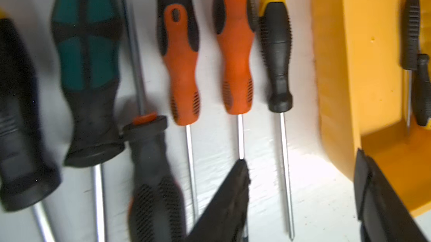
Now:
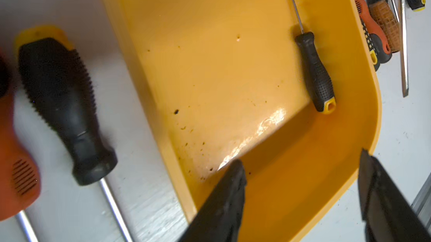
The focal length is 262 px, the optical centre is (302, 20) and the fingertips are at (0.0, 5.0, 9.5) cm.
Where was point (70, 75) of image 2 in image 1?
[286, 31]
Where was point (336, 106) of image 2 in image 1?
out of view
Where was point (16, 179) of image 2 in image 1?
[248, 90]
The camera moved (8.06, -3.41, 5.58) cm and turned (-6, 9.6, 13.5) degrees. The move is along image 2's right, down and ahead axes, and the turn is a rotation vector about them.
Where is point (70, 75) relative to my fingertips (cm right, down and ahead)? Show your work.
In image 1: (286, 31)
Lens distortion: small
Without the rotation = (286, 31) rotated by (6, -9.6, -13.5) degrees = (241, 12)
Disparity in x = 241 − 70 = 171 px
Pixels from centre = 241 − 302 = -61 px
Depth = (focal length × move right − pixels from centre × move ahead) / disparity = (262 × 8.06 − (-61) × 5.58) / 171 = (2111.72 − (-340.38)) / 171 = 2452.1 / 171 = 14.3 cm
Right of the camera ≈ -12.7 cm
Down from the camera ≈ 2.8 cm
From the fingertips = (right, down, depth) − fingertips = (-12.7, 2.8, 14.3) − (0.0, 5.0, 9.5) = (-12.7, -2.2, 4.8) cm
Between the fingers? no
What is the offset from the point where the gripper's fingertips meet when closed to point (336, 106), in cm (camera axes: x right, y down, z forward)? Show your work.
In image 1: out of view, so can't triangulate
Estimated depth ≈ 25.6 cm
Right of the camera ≈ 3.3 cm
Down from the camera ≈ 7.8 cm
From the fingertips = (right, down, depth) − fingertips = (3.3, 7.8, 25.6) − (0.0, 5.0, 9.5) = (3.3, 2.8, 16.1) cm
Between the fingers? no
